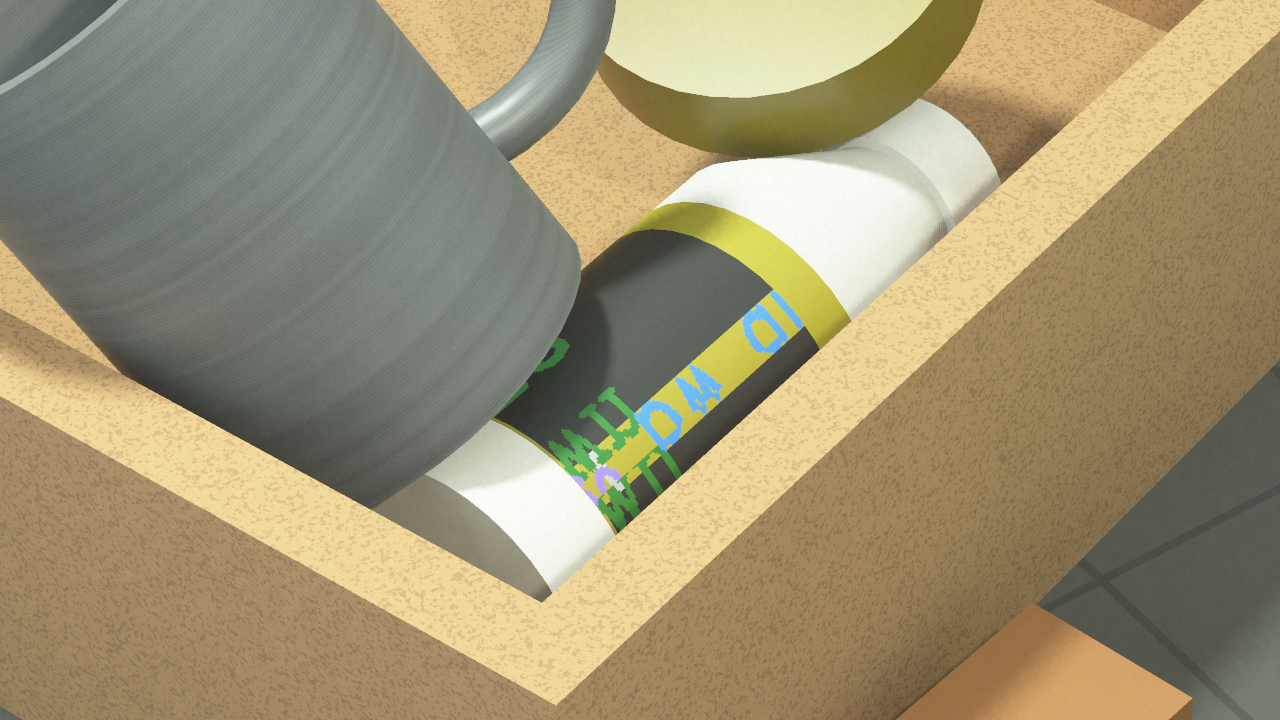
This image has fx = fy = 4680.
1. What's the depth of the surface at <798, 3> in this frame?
~756 millimeters
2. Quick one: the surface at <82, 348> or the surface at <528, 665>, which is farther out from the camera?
the surface at <82, 348>
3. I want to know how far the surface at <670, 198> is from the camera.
~754 millimeters
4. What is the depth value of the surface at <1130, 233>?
~721 millimeters
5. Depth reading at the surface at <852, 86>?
~752 millimeters
